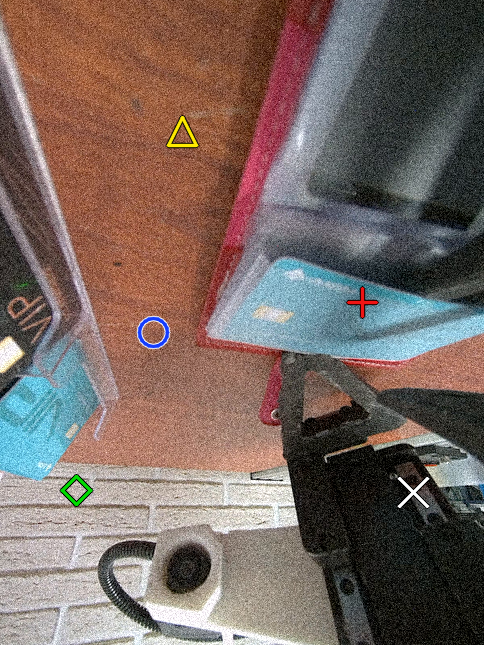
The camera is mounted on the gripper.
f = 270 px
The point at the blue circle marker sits 125 mm from the camera.
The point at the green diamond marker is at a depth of 470 mm.
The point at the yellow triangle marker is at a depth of 64 mm.
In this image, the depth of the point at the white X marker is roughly 129 mm.
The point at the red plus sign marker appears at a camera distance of 81 mm.
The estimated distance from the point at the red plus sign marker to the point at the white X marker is 112 mm.
